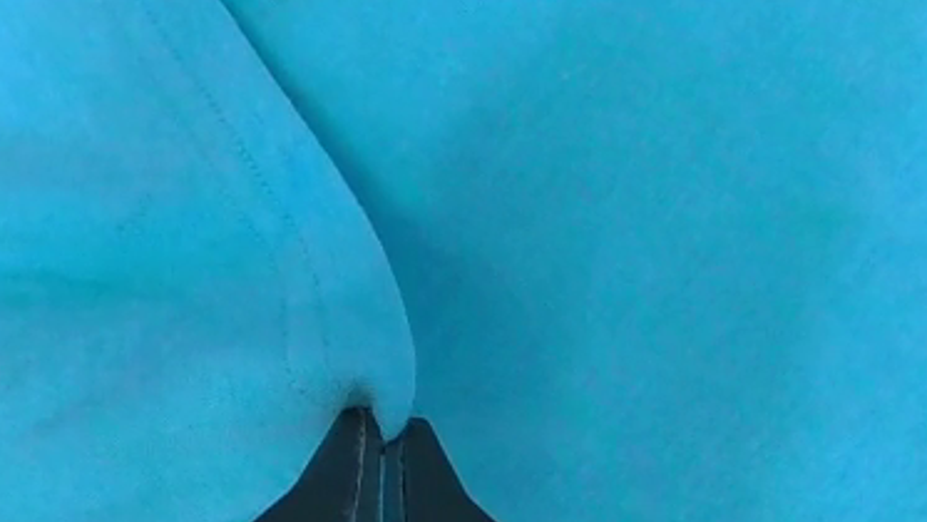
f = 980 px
For the fingertips to be even with the turquoise cloth seen at x=731, y=75, the arm must advance 6 centimeters.
Taken left-right from the claw, the turquoise cloth seen at x=731, y=75 is located 6 centimeters right.
